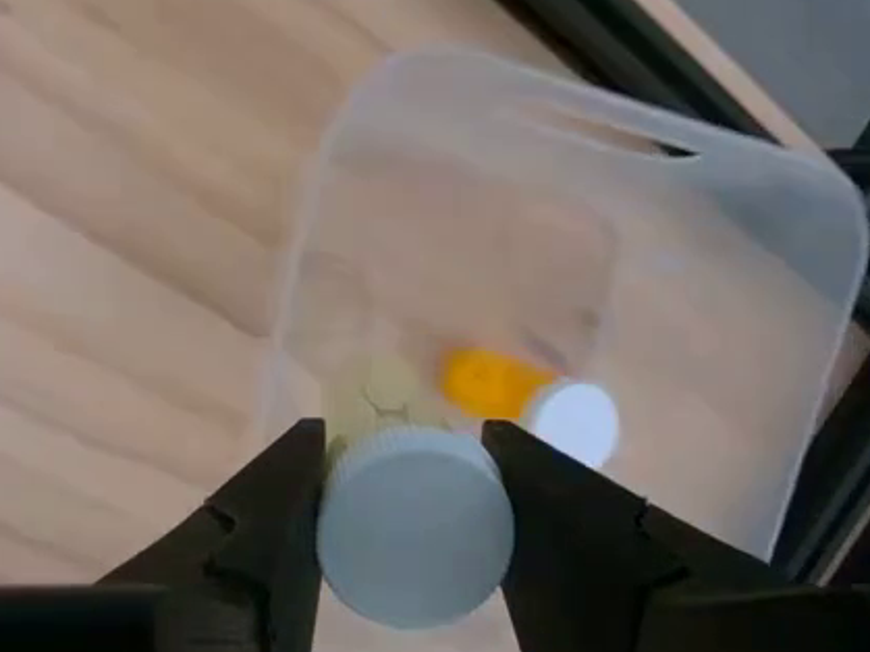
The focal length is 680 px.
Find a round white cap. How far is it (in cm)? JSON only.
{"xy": [416, 526], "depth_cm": 8.8}
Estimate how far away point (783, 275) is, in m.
0.263
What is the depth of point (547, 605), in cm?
8.0
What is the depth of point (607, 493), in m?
0.078
